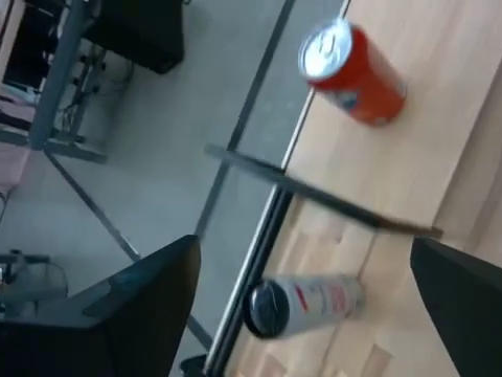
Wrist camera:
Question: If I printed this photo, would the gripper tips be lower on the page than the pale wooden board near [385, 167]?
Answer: yes

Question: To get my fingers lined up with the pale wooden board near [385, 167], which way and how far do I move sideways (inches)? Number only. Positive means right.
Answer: 4.2

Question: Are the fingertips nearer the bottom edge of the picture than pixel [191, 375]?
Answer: no

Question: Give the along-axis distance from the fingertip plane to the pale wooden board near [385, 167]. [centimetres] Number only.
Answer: 25.8

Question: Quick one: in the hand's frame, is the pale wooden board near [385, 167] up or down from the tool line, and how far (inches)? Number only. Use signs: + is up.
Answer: -1.8

